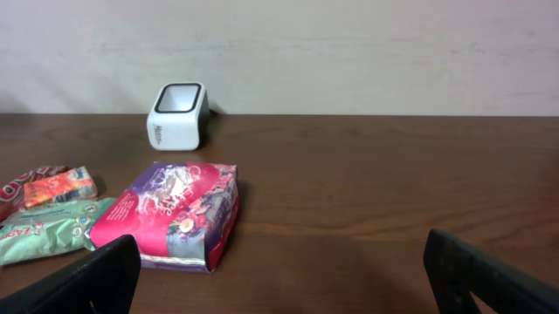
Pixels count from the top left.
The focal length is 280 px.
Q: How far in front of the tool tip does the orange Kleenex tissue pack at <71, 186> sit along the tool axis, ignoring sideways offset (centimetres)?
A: 24.3
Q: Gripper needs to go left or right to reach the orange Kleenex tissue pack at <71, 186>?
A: left
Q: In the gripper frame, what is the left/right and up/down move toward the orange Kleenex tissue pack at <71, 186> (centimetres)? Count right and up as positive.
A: (-27.0, -11.7)
